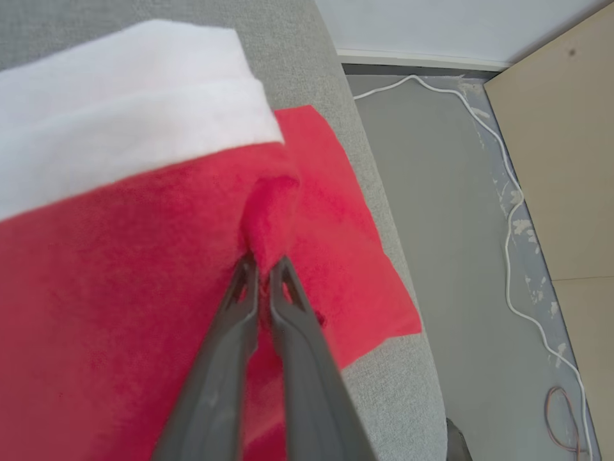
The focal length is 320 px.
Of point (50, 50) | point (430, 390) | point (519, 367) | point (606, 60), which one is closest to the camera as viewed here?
point (50, 50)

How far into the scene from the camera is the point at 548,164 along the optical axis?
798mm

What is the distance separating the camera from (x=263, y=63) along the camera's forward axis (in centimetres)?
20.6

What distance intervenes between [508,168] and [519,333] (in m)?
0.41

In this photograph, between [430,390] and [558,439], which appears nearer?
[430,390]

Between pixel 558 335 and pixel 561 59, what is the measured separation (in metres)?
0.66

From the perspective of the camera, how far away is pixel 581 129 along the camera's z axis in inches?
28.54

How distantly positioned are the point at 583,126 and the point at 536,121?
0.351 feet

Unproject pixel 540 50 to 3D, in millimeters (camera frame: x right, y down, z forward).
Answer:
(558, -432, 784)

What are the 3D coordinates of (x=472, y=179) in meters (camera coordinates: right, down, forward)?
(0.407, -0.126, 0.818)

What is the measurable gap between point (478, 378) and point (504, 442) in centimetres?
15.9

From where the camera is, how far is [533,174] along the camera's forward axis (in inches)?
32.93

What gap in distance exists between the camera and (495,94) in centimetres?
89.5

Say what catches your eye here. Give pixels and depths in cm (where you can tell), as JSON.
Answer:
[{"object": "red garment", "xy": [57, 269]}, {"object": "tan board", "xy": [600, 161], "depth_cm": 69.8}, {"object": "white cable", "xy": [511, 211]}]

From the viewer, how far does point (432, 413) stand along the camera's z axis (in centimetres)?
22.1

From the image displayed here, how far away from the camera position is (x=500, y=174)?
85.7 cm

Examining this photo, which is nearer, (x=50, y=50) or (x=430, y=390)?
(x=50, y=50)

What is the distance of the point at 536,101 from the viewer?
80.2 centimetres
